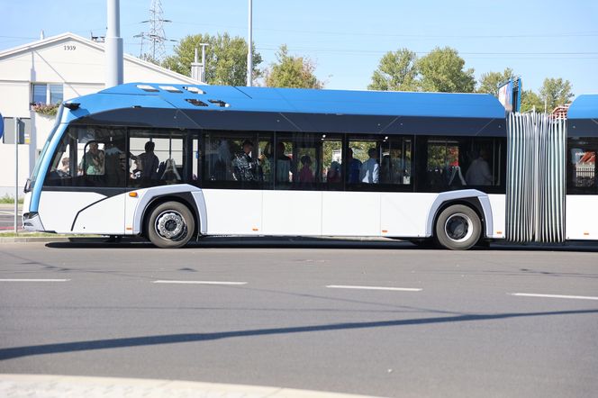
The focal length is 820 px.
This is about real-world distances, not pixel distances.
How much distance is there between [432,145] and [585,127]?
3283 mm

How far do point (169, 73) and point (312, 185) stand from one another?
30.8 metres

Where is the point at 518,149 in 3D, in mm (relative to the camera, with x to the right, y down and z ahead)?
(4671, -1065, 17422)

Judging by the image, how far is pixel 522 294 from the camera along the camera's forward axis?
10367 mm

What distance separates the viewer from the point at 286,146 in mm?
16906

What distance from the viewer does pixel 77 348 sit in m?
6.89

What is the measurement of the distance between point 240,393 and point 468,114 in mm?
12937

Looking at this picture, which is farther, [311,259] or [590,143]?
[590,143]

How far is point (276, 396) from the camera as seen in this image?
17.2ft

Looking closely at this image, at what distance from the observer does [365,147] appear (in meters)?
17.1

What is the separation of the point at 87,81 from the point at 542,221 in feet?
105

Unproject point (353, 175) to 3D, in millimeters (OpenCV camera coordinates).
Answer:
(1128, -494, 16938)

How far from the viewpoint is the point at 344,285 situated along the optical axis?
429 inches

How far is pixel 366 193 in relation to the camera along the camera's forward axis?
16891 mm

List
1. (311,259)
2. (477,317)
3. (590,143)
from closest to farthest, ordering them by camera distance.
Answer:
(477,317) → (311,259) → (590,143)

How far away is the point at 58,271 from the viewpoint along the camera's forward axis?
1206 cm

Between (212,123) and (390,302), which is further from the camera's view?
(212,123)

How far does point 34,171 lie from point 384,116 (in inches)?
282

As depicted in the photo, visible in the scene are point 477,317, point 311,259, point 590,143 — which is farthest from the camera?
point 590,143

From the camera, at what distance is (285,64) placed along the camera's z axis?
5488cm

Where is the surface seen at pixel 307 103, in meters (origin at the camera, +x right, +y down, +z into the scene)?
(0.18, -1.99, 16.97)

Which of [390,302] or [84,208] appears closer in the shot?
[390,302]

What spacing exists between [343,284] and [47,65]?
118 feet
